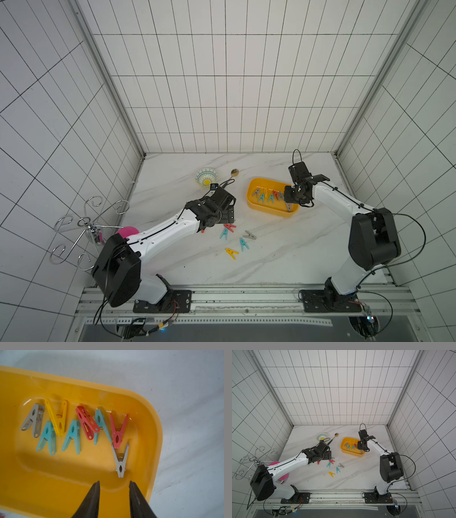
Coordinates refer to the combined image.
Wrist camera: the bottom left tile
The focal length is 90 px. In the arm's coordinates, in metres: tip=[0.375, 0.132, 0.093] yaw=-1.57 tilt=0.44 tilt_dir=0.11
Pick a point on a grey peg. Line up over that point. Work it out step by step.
Grey peg: pixel (120, 463)
Where the gripper would land: (117, 464)
Gap right in the image ≈ 0.004 m
Gap up in the image ≈ 0.002 m
Image right, in the arm's axes = (cos(yaw), sin(yaw)) = (cos(-1.57), sin(-1.57)) = (0.001, -1.000)
Image up, in the arm's axes = (-sin(yaw), cos(yaw)) = (1.000, 0.001)
Move = gap right · image right + gap up · image up = 0.004 · (0.001, -1.000) + 0.002 · (1.000, 0.001) = (0.002, -0.004) m
New position = tip + move = (0.375, 0.132) + (0.002, -0.004) = (0.377, 0.128) m
Length of the move = √(0.002² + (-0.004)²) = 0.004 m
Lined up before moving (within 0.02 m)? 0.004 < 0.02, so yes
